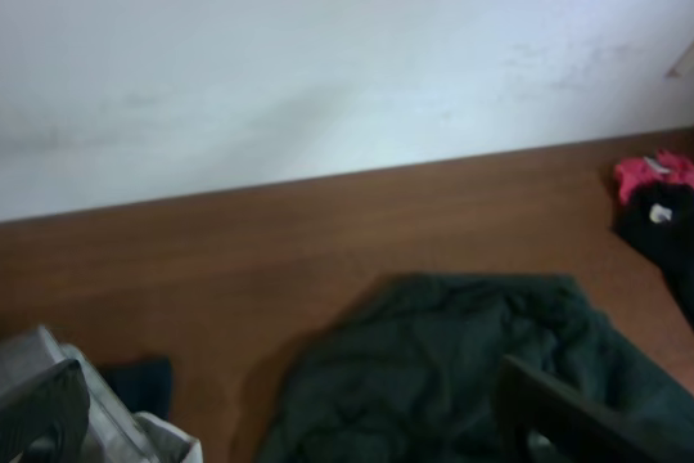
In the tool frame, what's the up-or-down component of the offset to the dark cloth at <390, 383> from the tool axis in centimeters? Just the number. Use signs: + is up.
-29.2

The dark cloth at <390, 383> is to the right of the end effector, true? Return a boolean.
True

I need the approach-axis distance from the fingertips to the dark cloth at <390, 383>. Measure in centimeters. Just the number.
28.0

